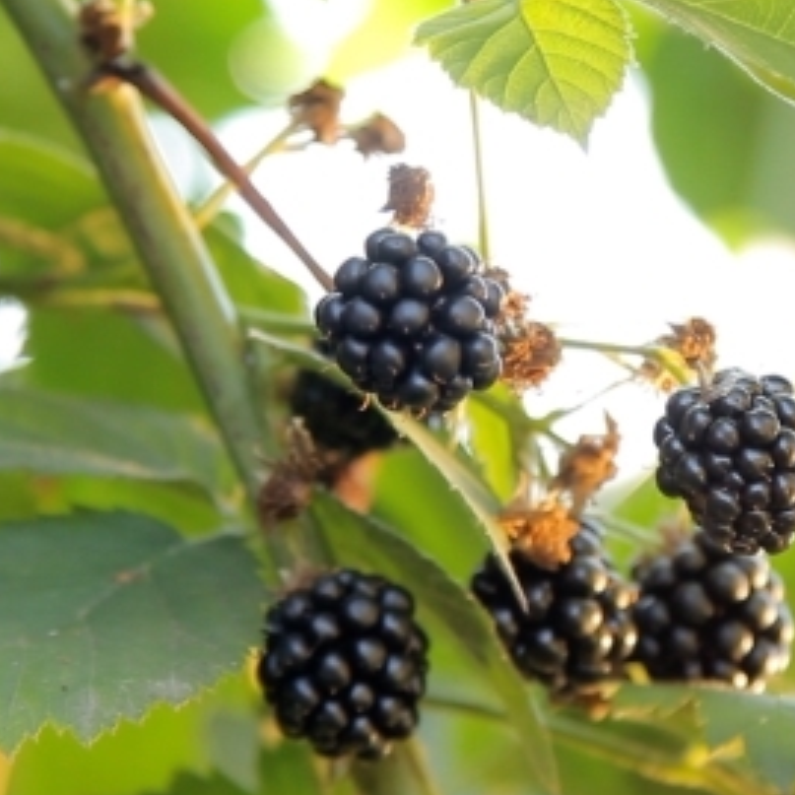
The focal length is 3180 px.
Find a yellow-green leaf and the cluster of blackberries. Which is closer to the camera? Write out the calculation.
Yellow-green leaf: at (539, 51), depth ≈ 37.2 cm
Cluster of blackberries: at (642, 619), depth ≈ 43.5 cm
Depths: 37.2 < 43.5
Closer to the camera: yellow-green leaf
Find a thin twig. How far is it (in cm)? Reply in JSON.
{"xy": [214, 152], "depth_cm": 39.8}
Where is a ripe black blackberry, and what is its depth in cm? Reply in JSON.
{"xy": [415, 320], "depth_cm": 37.0}
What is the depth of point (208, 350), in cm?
41.3
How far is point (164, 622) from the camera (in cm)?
39.5
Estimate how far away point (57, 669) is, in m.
0.384
